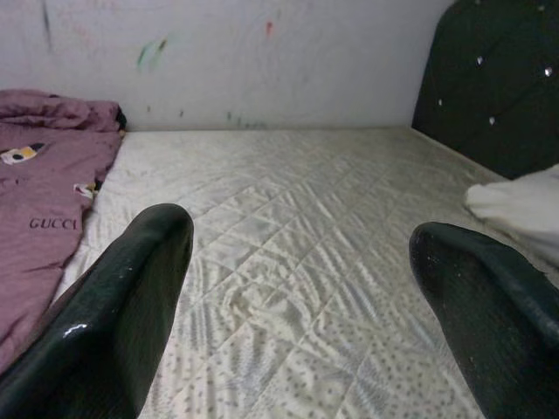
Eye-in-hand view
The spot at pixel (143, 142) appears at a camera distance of 1.218 metres.
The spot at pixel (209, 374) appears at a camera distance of 0.498 metres.
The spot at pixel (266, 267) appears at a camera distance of 0.705 metres.
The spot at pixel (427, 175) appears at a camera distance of 1.183 metres.
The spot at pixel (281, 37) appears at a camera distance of 1.312 metres.
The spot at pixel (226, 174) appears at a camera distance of 1.058 metres.
